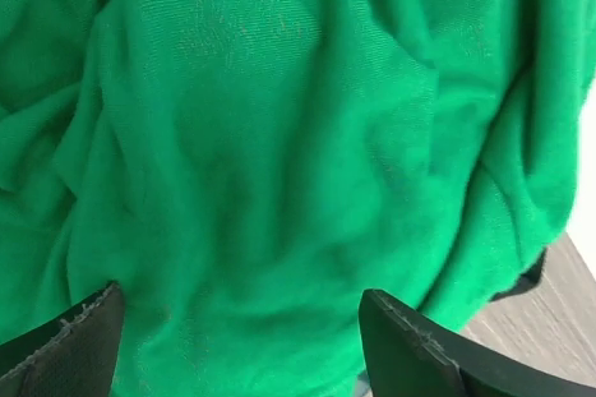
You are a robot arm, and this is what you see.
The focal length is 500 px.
**Question:** How big is the gap between the gripper tips and the green cloth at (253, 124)?
A: 5.1cm
B: 3.1cm
**Answer:** A

